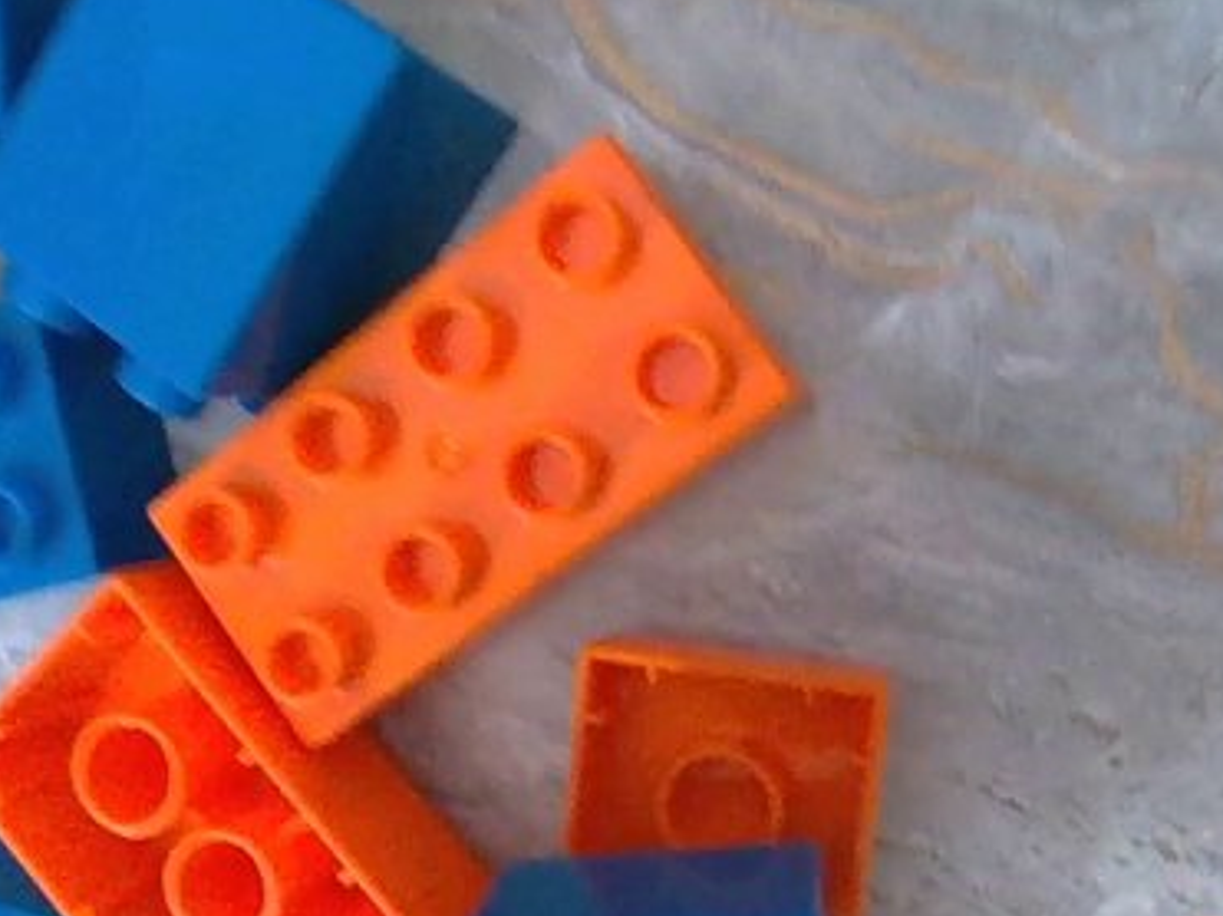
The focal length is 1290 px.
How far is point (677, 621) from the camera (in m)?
0.145
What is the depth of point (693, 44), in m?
0.140
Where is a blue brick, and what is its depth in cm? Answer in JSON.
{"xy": [232, 163], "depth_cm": 11.8}
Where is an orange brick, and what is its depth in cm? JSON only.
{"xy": [568, 367], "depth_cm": 12.5}
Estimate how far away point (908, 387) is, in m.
0.138
